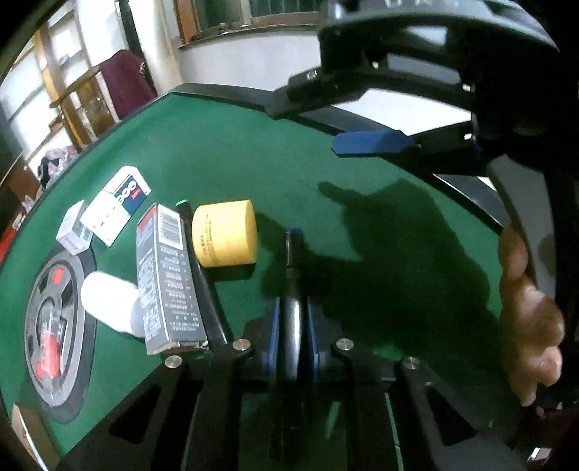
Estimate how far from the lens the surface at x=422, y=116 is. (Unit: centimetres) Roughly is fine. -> I'd say 65 cm.
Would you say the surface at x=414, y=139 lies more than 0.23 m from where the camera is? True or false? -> False.
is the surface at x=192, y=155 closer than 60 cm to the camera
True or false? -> True.
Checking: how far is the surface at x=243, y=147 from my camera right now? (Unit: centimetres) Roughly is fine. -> Roughly 24 cm.
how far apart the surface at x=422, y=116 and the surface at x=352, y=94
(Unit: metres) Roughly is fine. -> Looks like 0.88 m.
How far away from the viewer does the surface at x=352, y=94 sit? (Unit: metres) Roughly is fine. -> The camera is 0.07 m from the surface at x=352, y=94.
